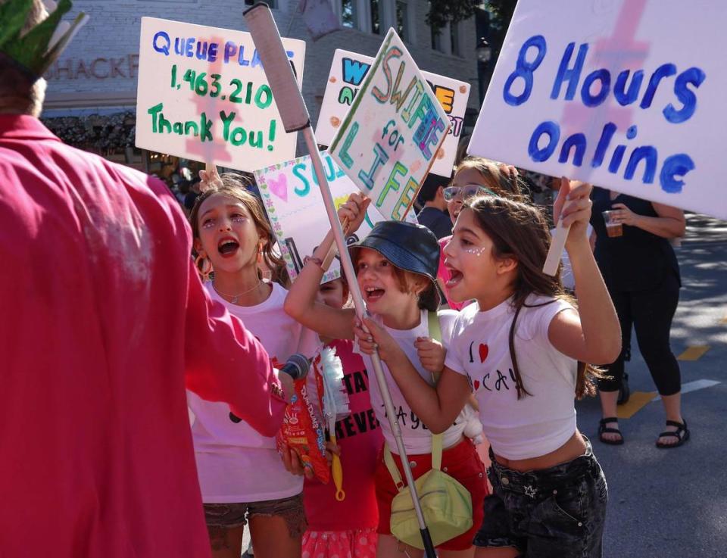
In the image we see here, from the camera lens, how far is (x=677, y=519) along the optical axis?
13.8ft

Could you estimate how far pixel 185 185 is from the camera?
12625 mm

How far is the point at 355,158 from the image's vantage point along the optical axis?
2.92m

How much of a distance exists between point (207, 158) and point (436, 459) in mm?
1958

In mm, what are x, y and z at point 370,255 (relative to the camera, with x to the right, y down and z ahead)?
(27, -88, 3125)

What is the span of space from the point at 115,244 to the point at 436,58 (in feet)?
77.2

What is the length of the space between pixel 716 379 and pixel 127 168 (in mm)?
5825

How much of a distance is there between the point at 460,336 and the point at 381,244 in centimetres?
44

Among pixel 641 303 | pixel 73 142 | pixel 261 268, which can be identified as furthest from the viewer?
pixel 73 142

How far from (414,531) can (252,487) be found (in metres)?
0.59

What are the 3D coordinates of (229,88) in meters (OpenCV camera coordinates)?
(-0.66, -0.93, 4.11)

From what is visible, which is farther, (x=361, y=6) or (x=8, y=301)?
(x=361, y=6)

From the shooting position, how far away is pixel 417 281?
314 centimetres

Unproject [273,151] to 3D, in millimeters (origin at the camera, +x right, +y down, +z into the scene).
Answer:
(-433, -614, 4043)

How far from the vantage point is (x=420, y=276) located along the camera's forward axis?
3.14 meters

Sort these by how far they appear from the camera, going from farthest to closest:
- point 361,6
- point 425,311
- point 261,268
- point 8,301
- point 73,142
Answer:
point 361,6, point 73,142, point 261,268, point 425,311, point 8,301

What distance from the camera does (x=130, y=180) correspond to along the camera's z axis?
1.59 meters

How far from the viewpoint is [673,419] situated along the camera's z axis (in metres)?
5.21

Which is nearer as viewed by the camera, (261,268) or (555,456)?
(555,456)

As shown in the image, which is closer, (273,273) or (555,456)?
(555,456)

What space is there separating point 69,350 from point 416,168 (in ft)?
6.62

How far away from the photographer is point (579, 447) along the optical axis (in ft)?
8.74

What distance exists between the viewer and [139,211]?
1.59 metres
